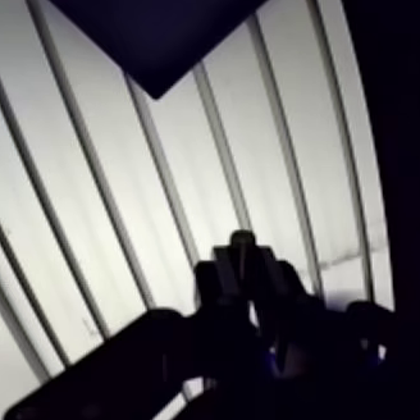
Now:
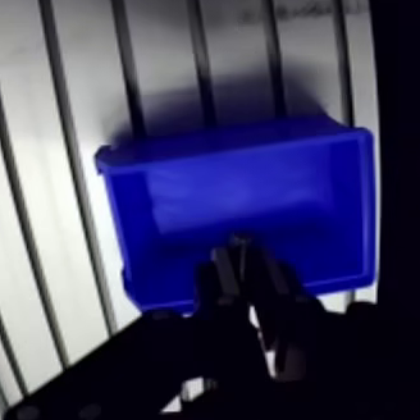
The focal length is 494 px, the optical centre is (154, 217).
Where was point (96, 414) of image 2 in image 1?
on the gripper
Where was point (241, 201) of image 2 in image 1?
hidden
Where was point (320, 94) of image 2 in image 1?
hidden
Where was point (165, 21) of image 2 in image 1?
hidden
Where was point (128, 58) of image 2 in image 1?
hidden
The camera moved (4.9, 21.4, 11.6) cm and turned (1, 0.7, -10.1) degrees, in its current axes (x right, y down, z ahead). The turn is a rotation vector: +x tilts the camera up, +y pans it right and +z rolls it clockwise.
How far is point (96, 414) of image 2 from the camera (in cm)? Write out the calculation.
In image 1: it moves with the camera, so can't triangulate
Depth ≈ 9.6 cm
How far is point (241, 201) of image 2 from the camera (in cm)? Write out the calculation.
In image 1: hidden, so can't triangulate
Depth ≈ 35.6 cm
